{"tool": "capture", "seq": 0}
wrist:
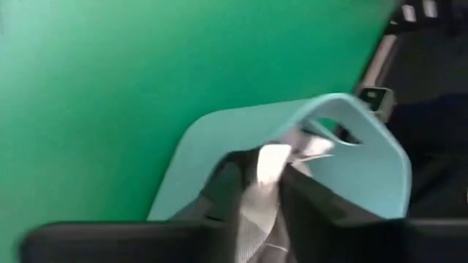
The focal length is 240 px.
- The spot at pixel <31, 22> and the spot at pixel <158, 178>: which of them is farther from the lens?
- the spot at pixel <158, 178>
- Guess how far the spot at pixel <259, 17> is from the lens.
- 23.1 cm
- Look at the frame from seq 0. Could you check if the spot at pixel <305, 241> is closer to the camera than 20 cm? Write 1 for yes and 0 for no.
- 1
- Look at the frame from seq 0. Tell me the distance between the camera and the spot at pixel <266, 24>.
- 23.7 cm
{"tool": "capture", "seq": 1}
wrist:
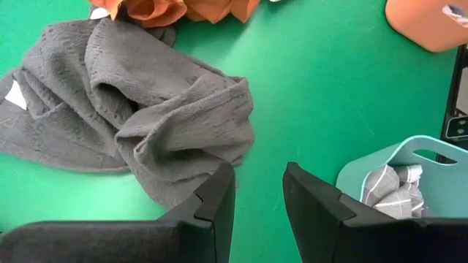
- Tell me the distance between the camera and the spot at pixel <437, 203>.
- 34.2 cm
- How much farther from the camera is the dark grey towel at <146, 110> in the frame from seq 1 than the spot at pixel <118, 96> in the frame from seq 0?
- 7.9 cm
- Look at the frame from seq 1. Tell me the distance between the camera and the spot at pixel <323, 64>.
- 40.4 cm
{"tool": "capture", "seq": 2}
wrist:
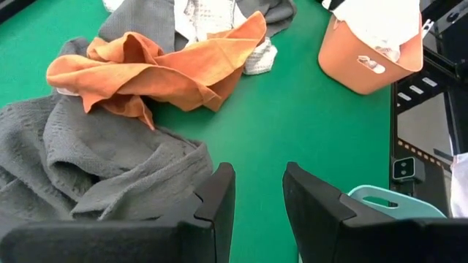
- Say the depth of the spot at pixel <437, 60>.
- 64.5 cm
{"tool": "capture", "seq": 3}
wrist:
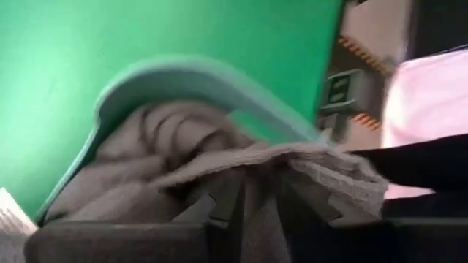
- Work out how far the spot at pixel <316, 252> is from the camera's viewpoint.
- 6.2 cm
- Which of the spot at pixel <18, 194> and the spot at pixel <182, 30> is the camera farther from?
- the spot at pixel <182, 30>
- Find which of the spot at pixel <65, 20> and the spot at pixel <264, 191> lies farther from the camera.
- the spot at pixel <65, 20>
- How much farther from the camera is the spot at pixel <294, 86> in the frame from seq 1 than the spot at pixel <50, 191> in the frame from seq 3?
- 21.0 cm
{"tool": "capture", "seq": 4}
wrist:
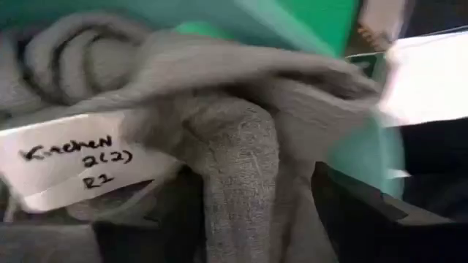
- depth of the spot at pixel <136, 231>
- 4.7 cm
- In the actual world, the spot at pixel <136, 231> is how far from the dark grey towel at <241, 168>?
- 4.6 cm
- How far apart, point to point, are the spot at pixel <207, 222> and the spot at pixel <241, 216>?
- 1.3 cm
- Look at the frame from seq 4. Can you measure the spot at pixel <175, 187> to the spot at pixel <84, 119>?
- 3.7 cm
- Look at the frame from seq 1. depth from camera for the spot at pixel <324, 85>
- 39.6 cm
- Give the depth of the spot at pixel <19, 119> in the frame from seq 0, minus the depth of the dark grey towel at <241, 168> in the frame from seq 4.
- 5.1 cm
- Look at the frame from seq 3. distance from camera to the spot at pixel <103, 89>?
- 18.9 cm
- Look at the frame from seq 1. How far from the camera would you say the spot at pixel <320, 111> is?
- 38.3 cm
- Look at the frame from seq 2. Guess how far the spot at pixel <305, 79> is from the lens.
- 51.8 cm
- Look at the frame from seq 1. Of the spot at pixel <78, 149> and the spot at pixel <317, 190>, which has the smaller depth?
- the spot at pixel <317, 190>
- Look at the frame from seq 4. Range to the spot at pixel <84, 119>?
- 7.7 cm
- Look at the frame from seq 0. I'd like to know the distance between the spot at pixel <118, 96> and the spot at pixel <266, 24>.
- 15.7 cm
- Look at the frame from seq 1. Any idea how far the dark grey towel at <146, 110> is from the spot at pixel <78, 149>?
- 11.0 cm
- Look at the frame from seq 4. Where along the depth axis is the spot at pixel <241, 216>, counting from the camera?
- 8.7 cm
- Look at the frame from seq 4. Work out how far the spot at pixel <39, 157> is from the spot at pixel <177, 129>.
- 4.4 cm
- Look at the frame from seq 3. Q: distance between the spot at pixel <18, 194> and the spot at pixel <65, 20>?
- 13.2 cm
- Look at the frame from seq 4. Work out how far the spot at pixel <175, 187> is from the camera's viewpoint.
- 7.7 cm
